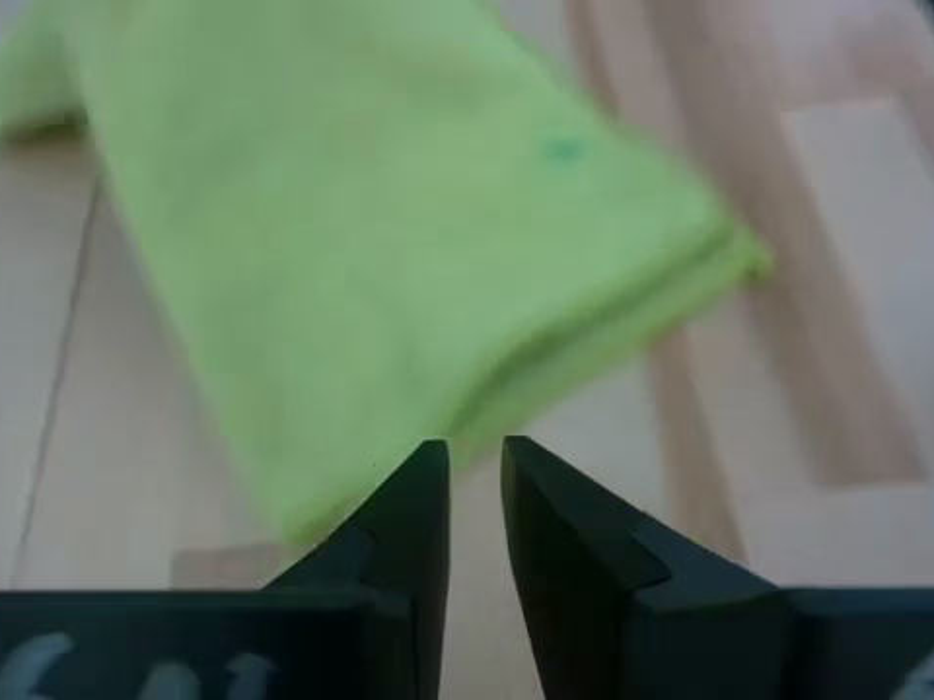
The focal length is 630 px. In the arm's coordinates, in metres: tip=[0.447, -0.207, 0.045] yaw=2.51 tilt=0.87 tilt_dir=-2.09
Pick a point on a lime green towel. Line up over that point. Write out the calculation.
Lime green towel: pixel (427, 242)
Spot straight below the gripper: (481, 529)
Error right in the picture ≈ -0.011 m
Error up in the picture ≈ 0.078 m
Picture right, in the arm's axes = (cos(yaw), sin(yaw)) = (cos(2.51), sin(2.51)) = (-0.807, 0.590)
Picture up, in the arm's axes = (-sin(yaw), cos(yaw)) = (-0.590, -0.807)
Move = error right × picture right + error up × picture up = -0.011 × (-0.807, 0.590) + 0.078 × (-0.590, -0.807) = (-0.037, -0.069) m
Goal = tip + move = (0.447, -0.207) + (-0.037, -0.069) = (0.410, -0.276) m
Length of the move = √((-0.037)² + (-0.069)²) = 0.078 m
Lined up to begin with (within 0.02 m)? 0.078 ≥ 0.02, so no
